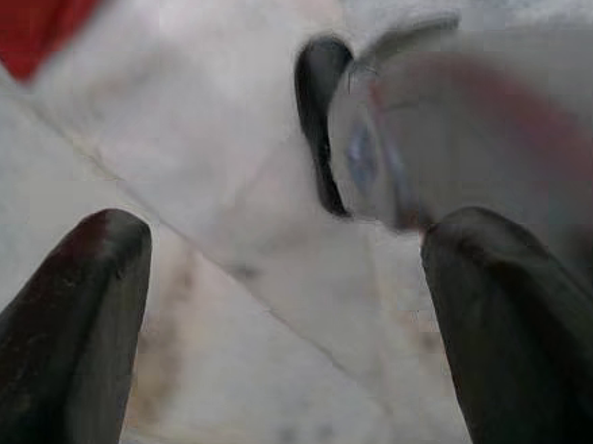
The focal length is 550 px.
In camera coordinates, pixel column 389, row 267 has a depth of 64.2 cm.
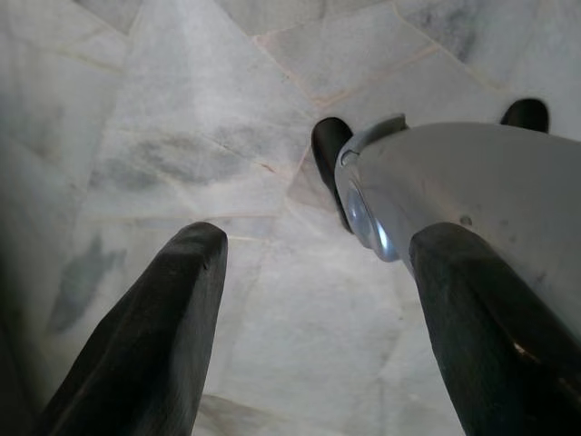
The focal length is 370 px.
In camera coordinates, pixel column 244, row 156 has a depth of 60.7 cm.
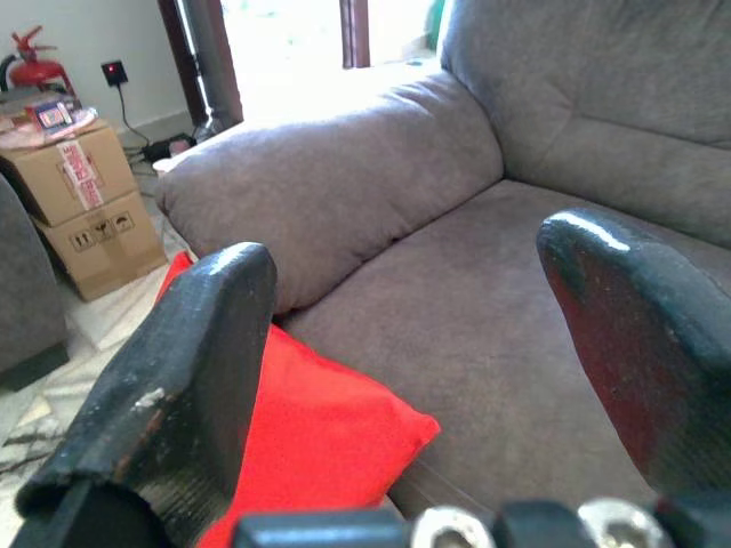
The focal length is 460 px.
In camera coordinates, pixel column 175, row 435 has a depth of 6.0 cm.
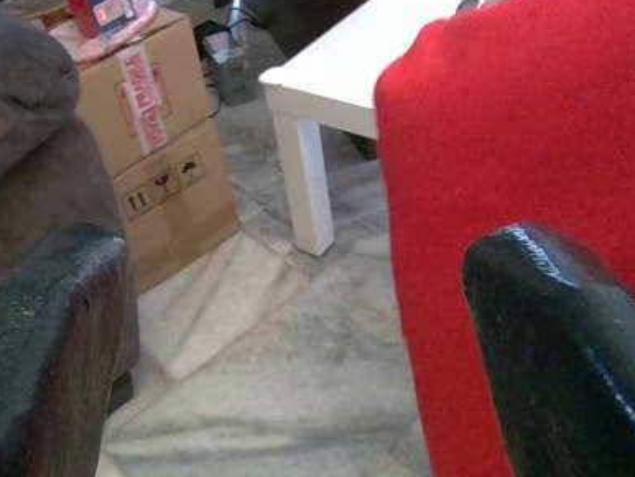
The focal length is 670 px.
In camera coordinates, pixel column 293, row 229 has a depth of 116.5 cm.
